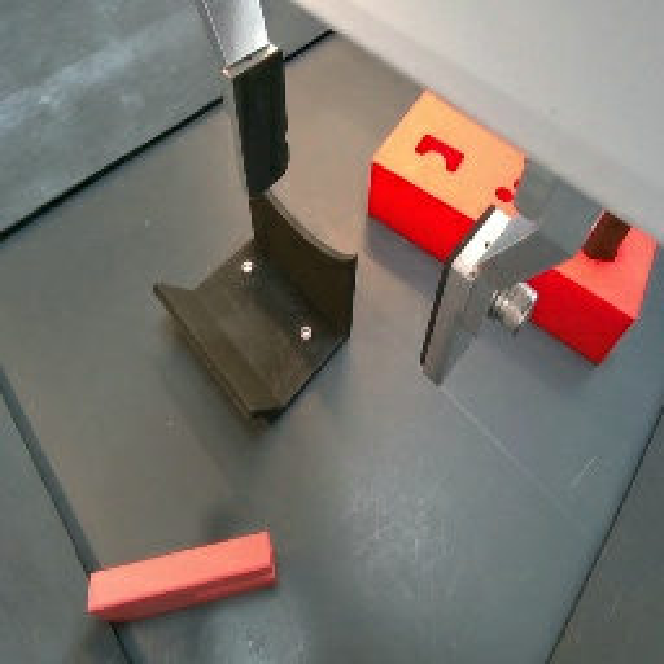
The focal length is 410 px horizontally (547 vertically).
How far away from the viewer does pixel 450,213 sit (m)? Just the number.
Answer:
0.347
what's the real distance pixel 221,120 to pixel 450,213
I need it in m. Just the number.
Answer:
0.282
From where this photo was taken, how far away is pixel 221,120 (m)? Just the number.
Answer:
0.471
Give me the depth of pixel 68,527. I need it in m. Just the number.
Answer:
0.273
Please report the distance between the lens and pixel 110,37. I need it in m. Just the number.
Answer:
0.423
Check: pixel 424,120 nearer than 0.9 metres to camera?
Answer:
Yep.
